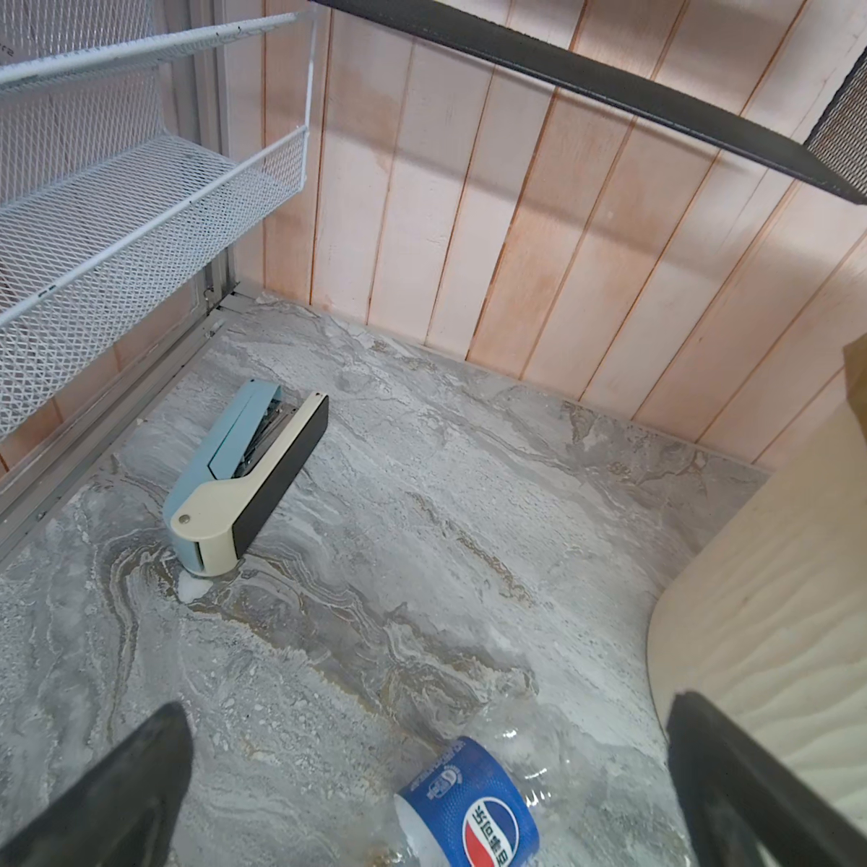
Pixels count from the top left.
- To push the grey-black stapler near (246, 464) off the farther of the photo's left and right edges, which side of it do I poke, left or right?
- left
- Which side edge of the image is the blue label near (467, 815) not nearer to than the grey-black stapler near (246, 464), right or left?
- left
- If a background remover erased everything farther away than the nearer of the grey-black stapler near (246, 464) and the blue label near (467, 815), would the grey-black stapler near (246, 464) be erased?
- yes
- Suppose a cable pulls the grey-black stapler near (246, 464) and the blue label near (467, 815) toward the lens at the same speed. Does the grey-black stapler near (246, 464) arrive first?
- no
